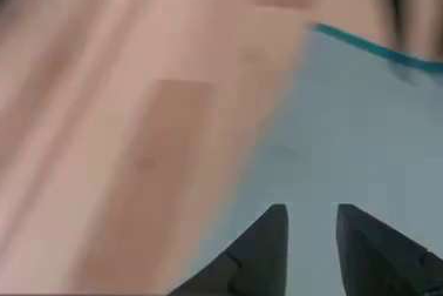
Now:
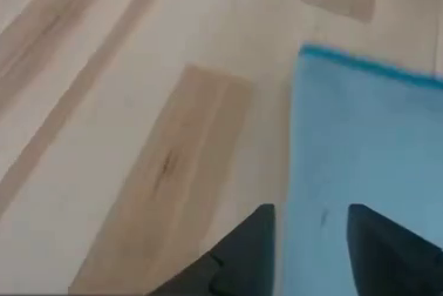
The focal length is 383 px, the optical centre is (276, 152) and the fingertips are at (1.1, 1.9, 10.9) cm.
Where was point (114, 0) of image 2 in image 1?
[97, 42]
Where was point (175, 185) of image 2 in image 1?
[147, 180]
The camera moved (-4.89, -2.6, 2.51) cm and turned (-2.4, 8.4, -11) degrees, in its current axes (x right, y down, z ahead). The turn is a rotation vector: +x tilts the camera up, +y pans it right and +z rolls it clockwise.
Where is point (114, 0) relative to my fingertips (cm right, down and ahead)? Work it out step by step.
Same point in image 1: (97, 42)
Lens distortion: small
Without the rotation = (97, 42) rotated by (2.4, -8.4, 11) degrees = (49, -27)
Disparity in x = 49 - 114 = -65 px
Pixels from centre = 49 - 276 = -227 px
Depth = (focal length * move right - pixels from centre * move ahead) / disparity = (383 * (-4.89) - (-227) * 2.51) / (-65) = (-1872.87 - (-569.77)) / (-65) = -1303.1 / (-65) = 20.0 cm
Right of the camera: about -8.6 cm
Down from the camera: about -8.0 cm
From the fingertips = (right, down, depth) - fingertips = (-8.6, -8.0, 20.0) - (1.1, 1.9, 10.9) = (-9.7, -9.9, 9.1) cm
Between the fingers? no
